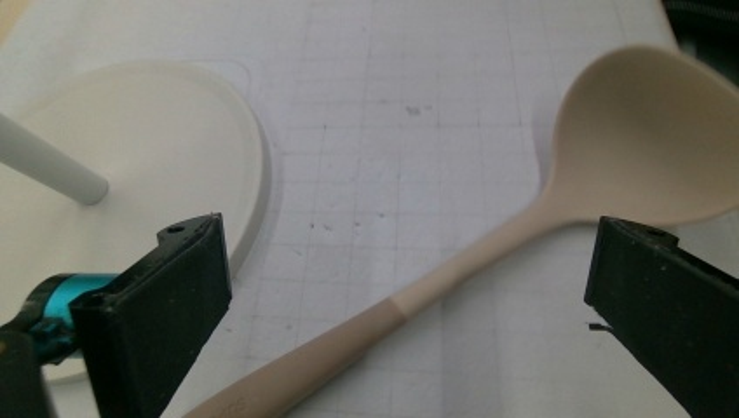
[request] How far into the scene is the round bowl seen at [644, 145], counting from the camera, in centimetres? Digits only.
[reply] 18.7
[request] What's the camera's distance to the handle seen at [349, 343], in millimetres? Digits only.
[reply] 171
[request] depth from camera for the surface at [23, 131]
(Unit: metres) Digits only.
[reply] 0.179
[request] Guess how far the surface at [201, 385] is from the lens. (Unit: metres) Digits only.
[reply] 0.185
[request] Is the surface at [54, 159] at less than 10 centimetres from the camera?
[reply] Nope.
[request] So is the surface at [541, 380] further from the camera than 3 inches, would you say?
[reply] Yep.
